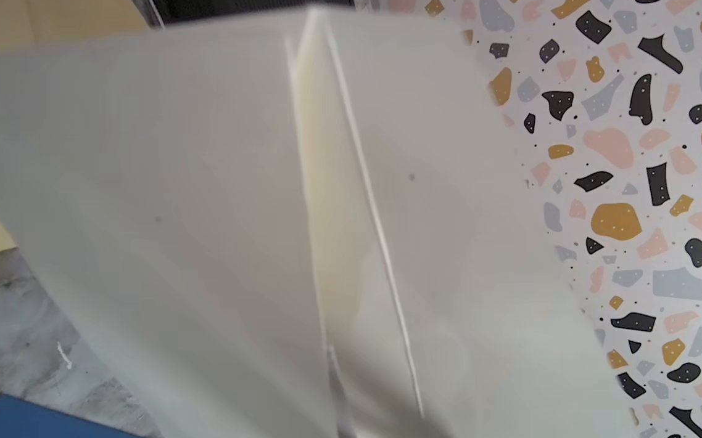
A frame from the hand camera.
**Question:** Of the point at (468,8) and the point at (676,132), is the latter farther from the camera? Yes or no?
**Answer:** No.

**Question:** depth of the point at (527,89)
**Answer:** 58.1cm.

**Question:** Measure the straight-line distance from the point at (468,8) to the point at (527,89).
**Answer:** 14.0cm.

**Question:** What's the camera's distance to the point at (561,234)?
**Answer:** 59.2cm.

**Question:** Estimate, in the real 3D scene, the distance from the point at (676,132) to the point at (532,135).
**Answer:** 18.2cm.

